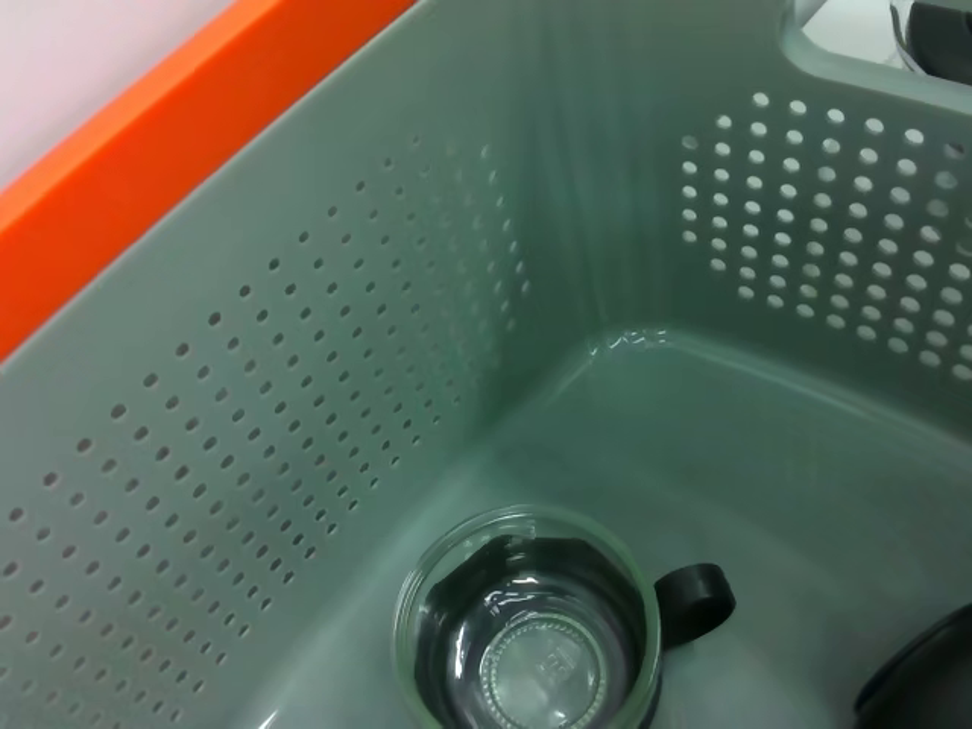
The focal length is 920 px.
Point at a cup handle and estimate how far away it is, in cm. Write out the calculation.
Position in the image: (696, 600)
Opposite edges: (680, 568), (702, 635)
Size in the image = sqrt((702 - 680)^2 + (635 - 568)^2) = 71 px
Actual size: about 2.1 cm
Distance = focal length * actual size / size in the image = 920 * 2.1 / 71 = 27.2 cm
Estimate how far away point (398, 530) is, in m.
0.326
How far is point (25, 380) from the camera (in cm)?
19.0
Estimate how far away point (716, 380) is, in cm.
33.7
